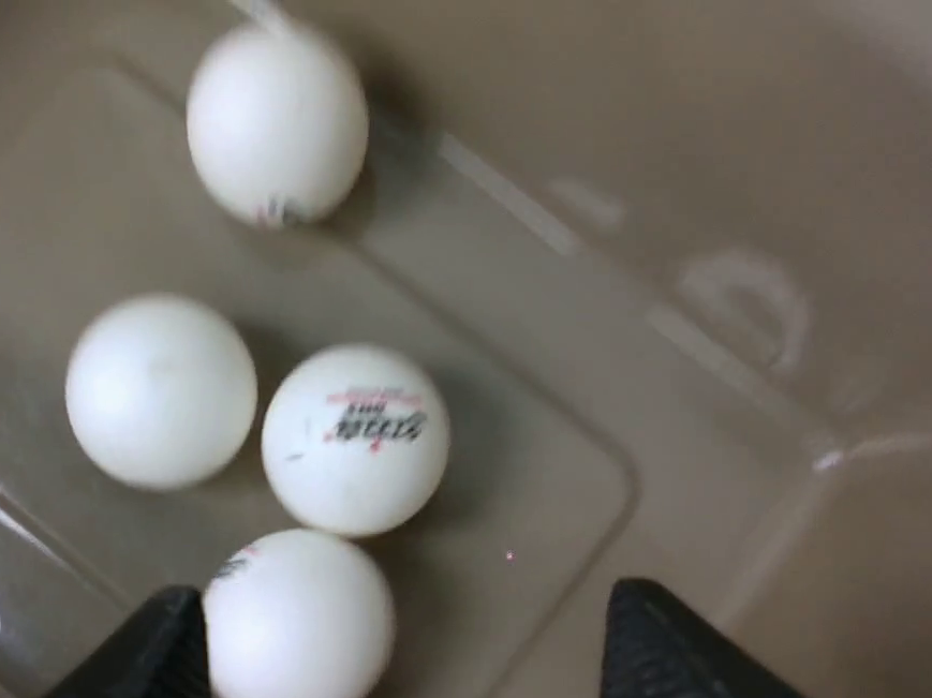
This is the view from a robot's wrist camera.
Compute the depth of the ball at (160, 371) in camera coordinates.
7.6 inches
Set the gripper width for the ball at (160, 371): how wide is it?
1.5 inches
